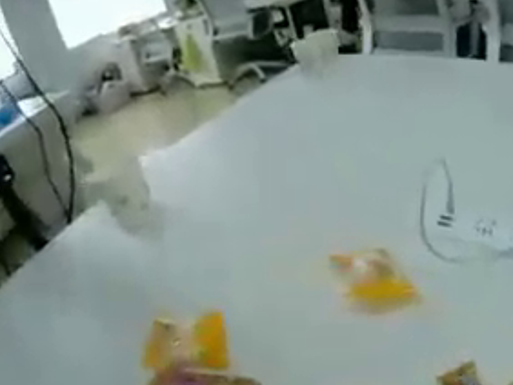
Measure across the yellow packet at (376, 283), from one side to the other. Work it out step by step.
Actual span ≈ 5.3 cm
Edge pixels: (361, 253), (390, 308)
Span in pixels = √((390 - 361)² + (308 - 253)²) = 62 px
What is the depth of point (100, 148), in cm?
322.5
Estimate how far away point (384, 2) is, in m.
1.550
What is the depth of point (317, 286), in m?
0.338
